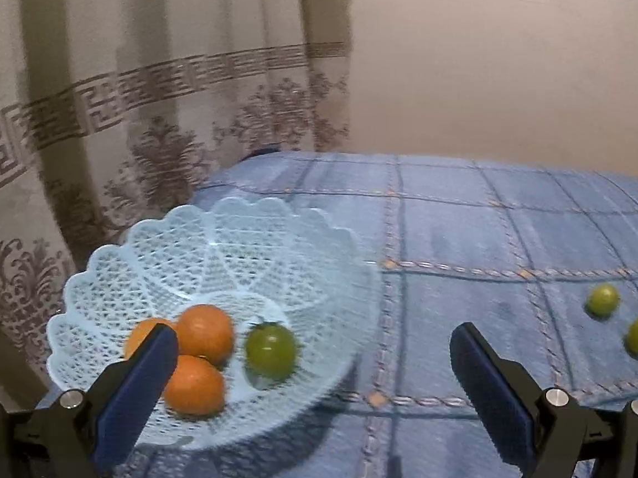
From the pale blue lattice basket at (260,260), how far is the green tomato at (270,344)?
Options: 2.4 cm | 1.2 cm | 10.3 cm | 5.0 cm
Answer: 10.3 cm
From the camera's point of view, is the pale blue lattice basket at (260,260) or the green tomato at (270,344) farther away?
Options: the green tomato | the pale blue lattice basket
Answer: the pale blue lattice basket
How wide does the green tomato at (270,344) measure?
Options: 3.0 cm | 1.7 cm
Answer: 3.0 cm
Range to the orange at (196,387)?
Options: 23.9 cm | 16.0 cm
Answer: 16.0 cm
